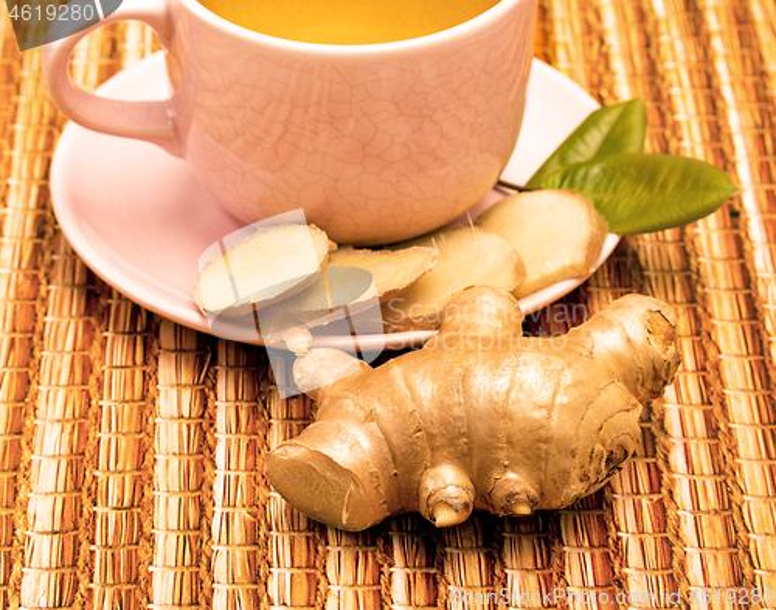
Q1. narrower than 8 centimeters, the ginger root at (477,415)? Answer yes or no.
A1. Yes

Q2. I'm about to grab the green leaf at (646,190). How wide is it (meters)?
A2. roughly 0.02 meters

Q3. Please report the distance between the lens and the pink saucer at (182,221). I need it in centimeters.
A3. Somewhere near 32 centimeters.

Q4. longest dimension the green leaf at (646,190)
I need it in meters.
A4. Looks like 0.05 meters.

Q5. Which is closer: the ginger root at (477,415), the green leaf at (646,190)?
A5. The ginger root is nearer the lens.

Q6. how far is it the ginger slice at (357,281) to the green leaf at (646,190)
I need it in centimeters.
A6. I get 8 centimeters.

